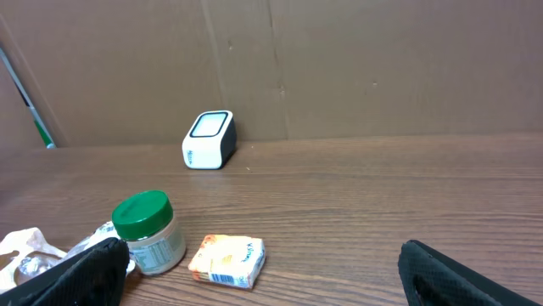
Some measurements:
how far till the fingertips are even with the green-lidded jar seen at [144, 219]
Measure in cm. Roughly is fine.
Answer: 17 cm in the pointing direction.
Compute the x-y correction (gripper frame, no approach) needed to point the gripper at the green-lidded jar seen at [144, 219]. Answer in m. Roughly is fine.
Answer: You'd move 0.14 m to the left and 0.12 m down.
